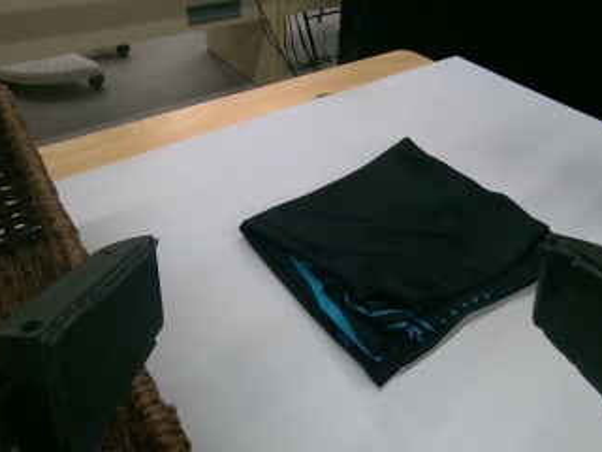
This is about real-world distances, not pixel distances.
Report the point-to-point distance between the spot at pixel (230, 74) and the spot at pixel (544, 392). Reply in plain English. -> 192.2cm
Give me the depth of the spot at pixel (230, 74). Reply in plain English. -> The spot at pixel (230, 74) sits about 192.0cm away.
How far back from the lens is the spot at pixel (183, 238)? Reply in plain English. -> It's roughly 32.3cm from the lens.
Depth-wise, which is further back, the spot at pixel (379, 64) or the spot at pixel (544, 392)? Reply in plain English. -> My answer is the spot at pixel (379, 64).
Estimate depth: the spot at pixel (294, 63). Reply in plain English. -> Estimated at 196.0cm.
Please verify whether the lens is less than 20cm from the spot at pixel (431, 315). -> No
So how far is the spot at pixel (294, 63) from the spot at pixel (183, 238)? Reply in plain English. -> About 182.1cm apart.
